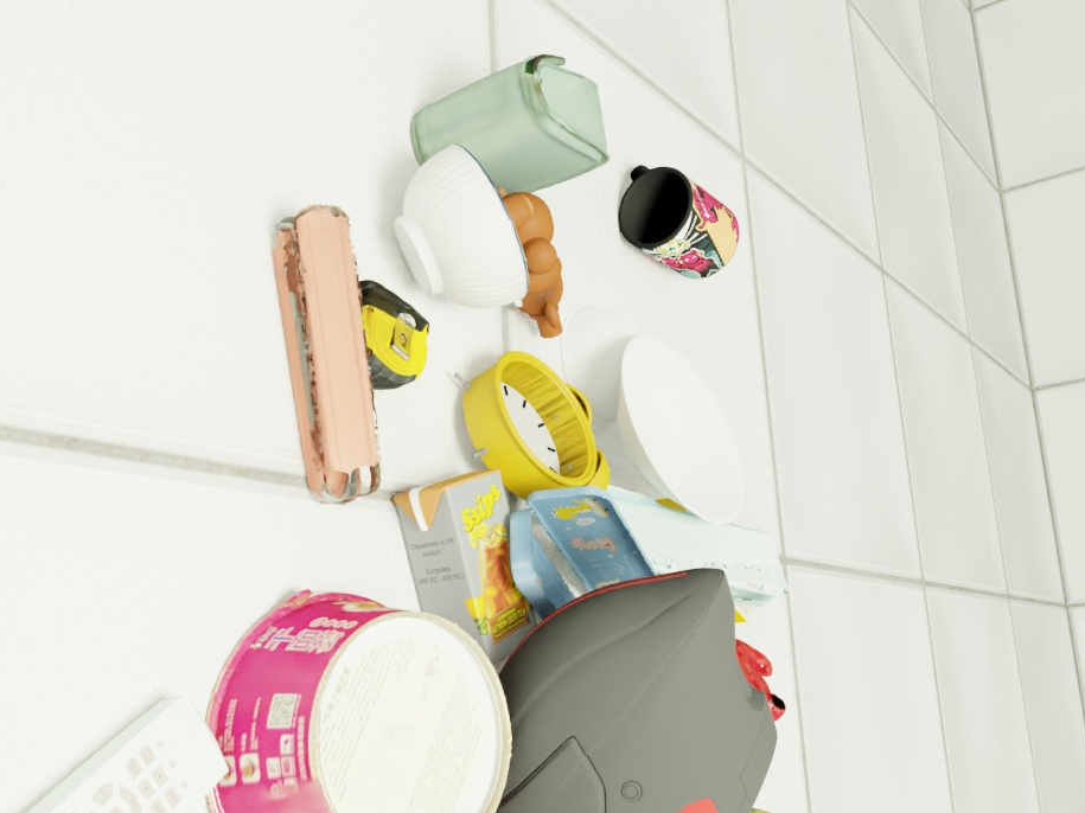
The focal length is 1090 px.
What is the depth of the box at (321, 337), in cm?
68.4
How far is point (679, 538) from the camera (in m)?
0.873
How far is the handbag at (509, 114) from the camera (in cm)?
82.4
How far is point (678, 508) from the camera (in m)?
0.974
